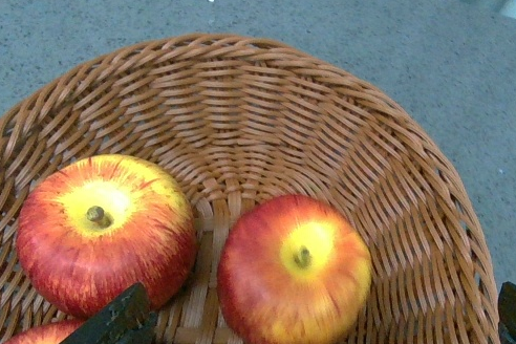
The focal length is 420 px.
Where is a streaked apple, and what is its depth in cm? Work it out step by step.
Location: (107, 223)
Endpoints: (16, 246), (193, 223)
Span in pixels = sqrt((193 - 16)^2 + (246 - 223)^2) = 178 px
Physical span ≈ 6.9 cm
Distance = focal length * physical span / span in pixels = 420 * 6.9 / 178 = 16.3 cm
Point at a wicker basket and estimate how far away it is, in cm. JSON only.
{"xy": [252, 121], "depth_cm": 26.1}
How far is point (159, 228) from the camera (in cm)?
16.9
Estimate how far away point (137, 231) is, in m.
0.166
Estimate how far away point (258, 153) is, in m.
0.269
